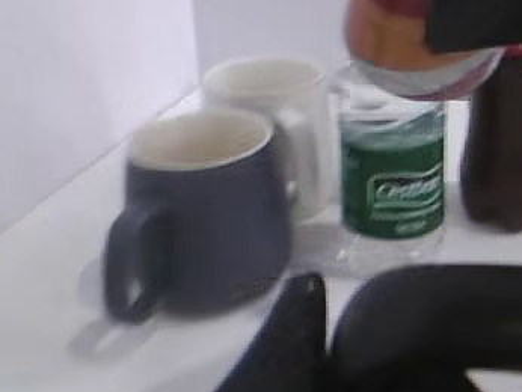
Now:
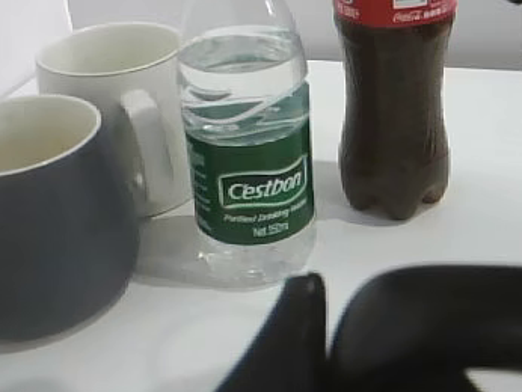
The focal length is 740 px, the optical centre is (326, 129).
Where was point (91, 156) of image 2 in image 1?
[263, 158]
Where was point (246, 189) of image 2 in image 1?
[392, 190]
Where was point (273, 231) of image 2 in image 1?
[412, 229]
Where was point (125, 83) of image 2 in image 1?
[280, 103]
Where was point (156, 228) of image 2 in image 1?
[304, 229]
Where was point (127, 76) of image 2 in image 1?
[281, 97]
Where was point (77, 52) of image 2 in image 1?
[238, 76]
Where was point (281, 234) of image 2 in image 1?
[418, 233]
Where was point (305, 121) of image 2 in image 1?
[441, 134]
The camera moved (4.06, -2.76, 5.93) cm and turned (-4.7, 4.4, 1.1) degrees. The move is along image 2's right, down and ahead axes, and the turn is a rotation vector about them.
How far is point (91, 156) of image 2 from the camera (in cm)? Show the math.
In image 1: (263, 158)
Lens distortion: small
Corrected for the turn = (263, 158) rotated by (4.7, -4.4, -1.1) degrees = (205, 99)
Parallax in x = 205 − 91 = 114 px
Pixels from centre = 205 − 326 = -121 px
Depth = (focal length × move right − pixels from centre × move ahead) ÷ parallax = (740 × 4.06 − (-121) × 5.93) ÷ 114 = (3004.4 − (-717.53)) ÷ 114 = 3721.93 ÷ 114 = 32.6 cm
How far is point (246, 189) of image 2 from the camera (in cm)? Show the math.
In image 1: (392, 190)
Lens distortion: small
Corrected for the turn = (392, 190) rotated by (4.7, -4.4, -1.1) degrees = (335, 128)
Parallax in x = 335 − 246 = 89 px
Pixels from centre = 335 − 326 = 9 px
Depth = (focal length × move right − pixels from centre × move ahead) ÷ parallax = (740 × 4.06 − 9 × 5.93) ÷ 89 = (3004.4 − 53.37) ÷ 89 = 2951.03 ÷ 89 = 33.2 cm
